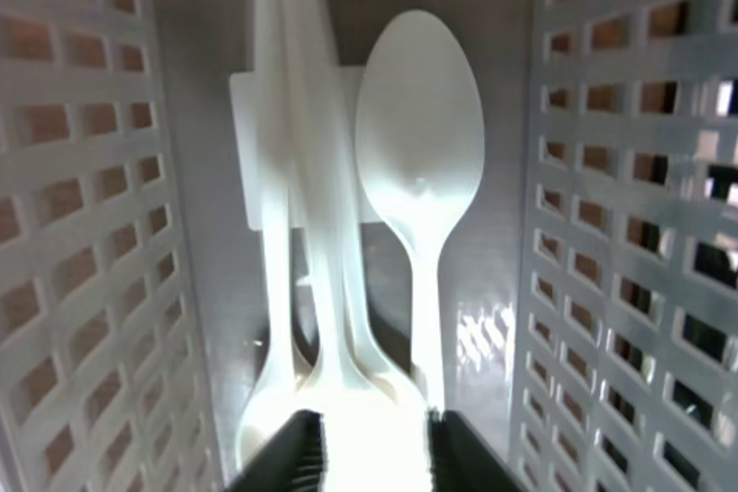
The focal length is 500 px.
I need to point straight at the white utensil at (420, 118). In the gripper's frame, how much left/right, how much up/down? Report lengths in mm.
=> Move 15 millimeters right and 45 millimeters up.
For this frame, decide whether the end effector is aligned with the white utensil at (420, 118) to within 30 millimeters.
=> no
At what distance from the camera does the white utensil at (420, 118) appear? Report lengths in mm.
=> The depth is 143 millimeters.
